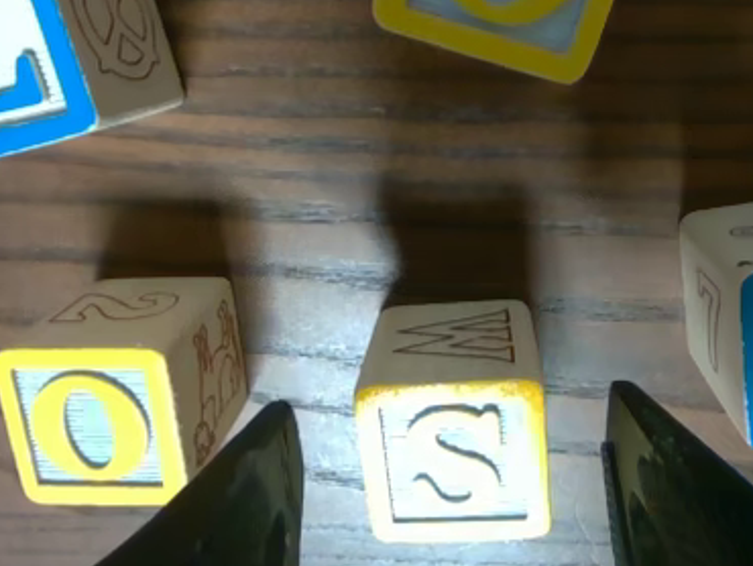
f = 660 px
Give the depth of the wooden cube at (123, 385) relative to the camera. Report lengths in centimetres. 10.5
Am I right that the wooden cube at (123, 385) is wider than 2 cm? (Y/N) Y
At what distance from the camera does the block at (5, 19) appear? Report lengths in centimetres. 9.1
